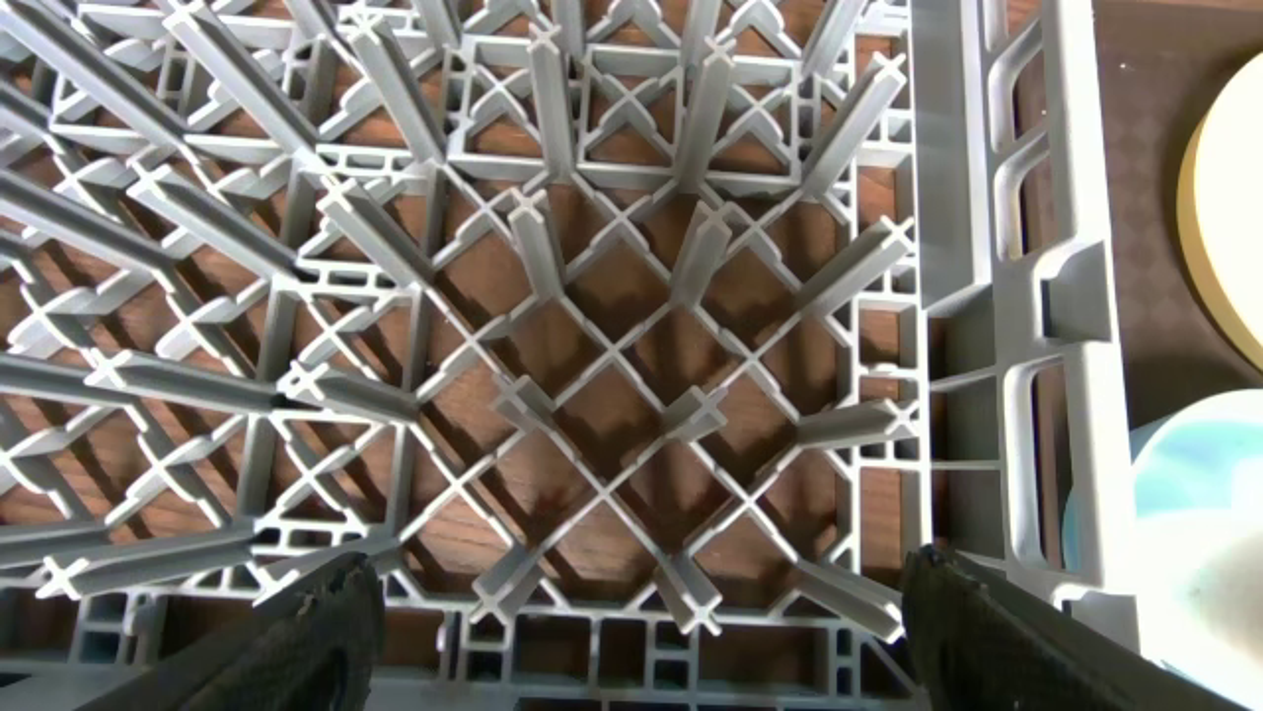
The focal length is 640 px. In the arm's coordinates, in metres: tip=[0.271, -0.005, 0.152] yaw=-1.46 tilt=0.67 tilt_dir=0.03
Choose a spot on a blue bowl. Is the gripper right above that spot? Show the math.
Blue bowl: at (1194, 516)
Spot straight below the gripper: (605, 527)
Offset right in the picture ≈ 0.242 m
Offset up in the picture ≈ 0.006 m
Picture right, in the arm's axes = (cos(yaw), sin(yaw)) = (cos(-1.46), sin(-1.46)) = (0.111, -0.994)
Picture up, in the arm's axes = (-sin(yaw), cos(yaw)) = (0.994, 0.111)
Move = offset right · picture right + offset up · picture up = 0.242 · (0.111, -0.994) + 0.006 · (0.994, 0.111) = (0.033, -0.240) m
Target = tip + move = (0.271, -0.005) + (0.033, -0.240) = (0.304, -0.245) m
Length of the move = √(0.033² + (-0.240)²) = 0.242 m
Lined up (within 0.02 m)? 0.242 ≥ 0.02, so no
